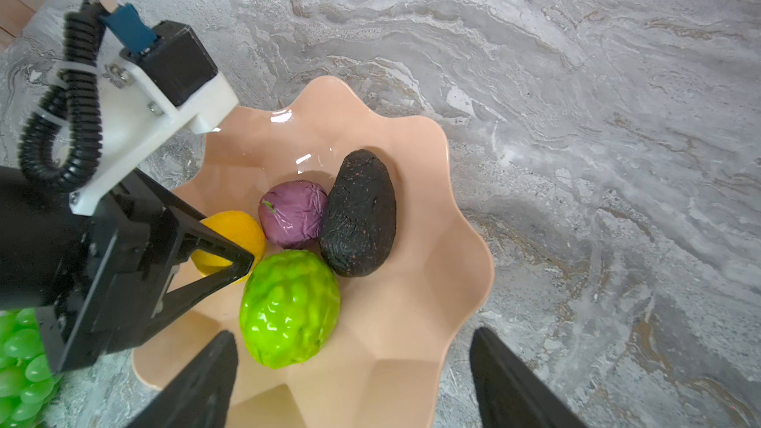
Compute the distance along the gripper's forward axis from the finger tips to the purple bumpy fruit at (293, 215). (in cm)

Approximately 12.4 centimetres.

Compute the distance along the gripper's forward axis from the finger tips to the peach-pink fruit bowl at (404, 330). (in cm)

Approximately 7.3 centimetres.

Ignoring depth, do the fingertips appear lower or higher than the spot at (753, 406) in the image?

The fingertips are higher in the image.

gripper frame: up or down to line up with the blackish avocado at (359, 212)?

It's down.

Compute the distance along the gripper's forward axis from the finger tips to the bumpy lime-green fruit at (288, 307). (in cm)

Approximately 6.5 centimetres.

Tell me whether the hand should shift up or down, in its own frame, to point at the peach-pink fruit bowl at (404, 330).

It's down in the gripper's frame.

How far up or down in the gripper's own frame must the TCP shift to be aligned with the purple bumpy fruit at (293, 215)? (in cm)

Go 3.5 centimetres down.

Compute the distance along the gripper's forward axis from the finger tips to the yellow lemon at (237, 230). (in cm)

Approximately 11.8 centimetres.

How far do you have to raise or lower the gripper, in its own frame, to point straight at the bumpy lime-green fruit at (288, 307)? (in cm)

Move the gripper 5.8 centimetres down.

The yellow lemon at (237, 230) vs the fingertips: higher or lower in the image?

The yellow lemon at (237, 230) is higher in the image.

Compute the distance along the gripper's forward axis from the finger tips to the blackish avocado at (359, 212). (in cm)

Approximately 11.2 centimetres.

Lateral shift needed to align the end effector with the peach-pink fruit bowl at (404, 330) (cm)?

From here, 3.8 centimetres to the right.

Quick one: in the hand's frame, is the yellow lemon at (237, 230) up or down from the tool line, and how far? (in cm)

It's 4.3 centimetres down in the gripper's frame.

